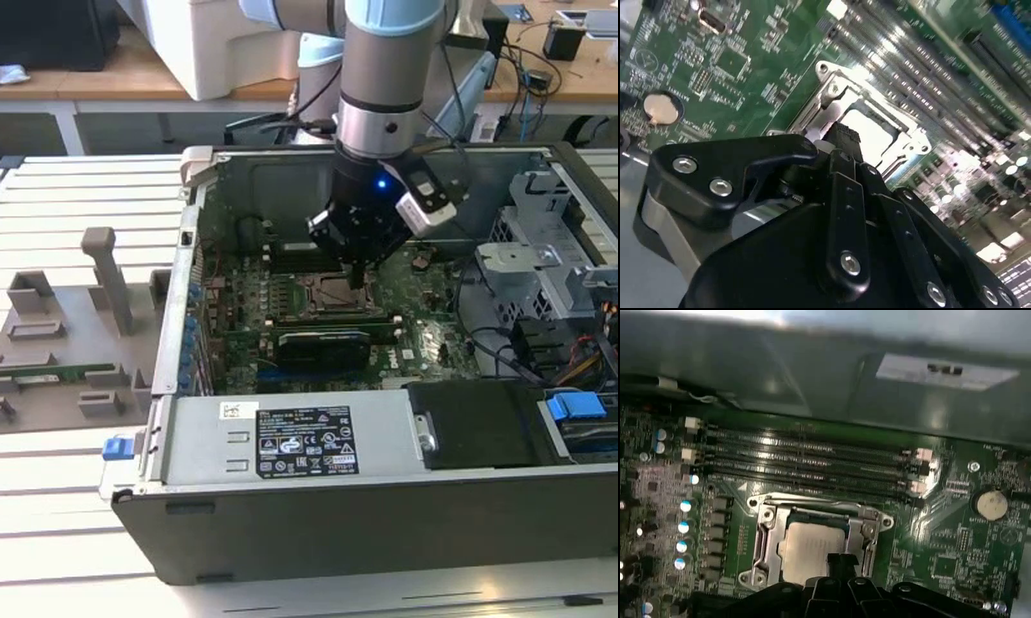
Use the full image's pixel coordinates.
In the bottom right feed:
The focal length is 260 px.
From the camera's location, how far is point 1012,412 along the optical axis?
0.090 m

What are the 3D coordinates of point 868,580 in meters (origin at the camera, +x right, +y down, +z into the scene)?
(0.020, 0.051, 0.115)

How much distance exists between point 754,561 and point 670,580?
0.067 metres

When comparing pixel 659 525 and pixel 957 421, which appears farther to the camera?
pixel 659 525

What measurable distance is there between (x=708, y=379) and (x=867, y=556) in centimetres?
14.3

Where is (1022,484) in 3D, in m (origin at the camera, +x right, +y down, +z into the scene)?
(0.136, 0.012, 0.172)

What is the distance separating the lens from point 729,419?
0.177m

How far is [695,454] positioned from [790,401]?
79 millimetres

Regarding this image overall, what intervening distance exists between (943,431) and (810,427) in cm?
8.5

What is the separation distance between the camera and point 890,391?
87 mm

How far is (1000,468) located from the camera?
173 mm

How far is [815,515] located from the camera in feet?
0.578

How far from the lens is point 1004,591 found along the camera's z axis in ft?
0.583

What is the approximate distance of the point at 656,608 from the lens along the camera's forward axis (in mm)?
185

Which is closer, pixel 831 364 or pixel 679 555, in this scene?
pixel 831 364

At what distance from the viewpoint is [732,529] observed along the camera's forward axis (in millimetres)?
183

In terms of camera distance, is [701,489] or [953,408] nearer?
[953,408]
